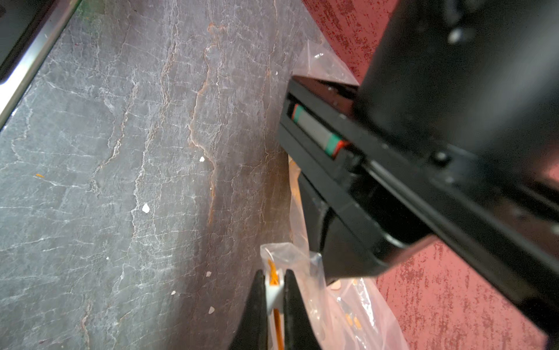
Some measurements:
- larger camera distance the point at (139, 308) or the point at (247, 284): the point at (247, 284)
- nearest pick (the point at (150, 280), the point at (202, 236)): the point at (150, 280)
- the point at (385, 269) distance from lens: 6.2 centimetres
